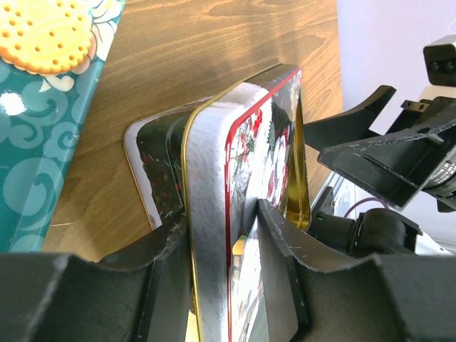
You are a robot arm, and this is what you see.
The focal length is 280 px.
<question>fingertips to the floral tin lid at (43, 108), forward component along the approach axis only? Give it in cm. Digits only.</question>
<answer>3.0</answer>
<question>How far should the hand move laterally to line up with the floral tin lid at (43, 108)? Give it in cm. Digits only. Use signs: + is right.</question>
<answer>-9.2</answer>
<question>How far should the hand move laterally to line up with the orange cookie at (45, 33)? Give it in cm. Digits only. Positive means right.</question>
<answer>-8.3</answer>
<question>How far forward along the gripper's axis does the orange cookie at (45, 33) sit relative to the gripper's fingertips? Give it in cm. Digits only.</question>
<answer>4.7</answer>
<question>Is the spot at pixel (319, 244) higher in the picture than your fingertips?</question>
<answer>no</answer>
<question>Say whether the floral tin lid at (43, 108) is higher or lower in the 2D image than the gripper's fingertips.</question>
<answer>higher</answer>
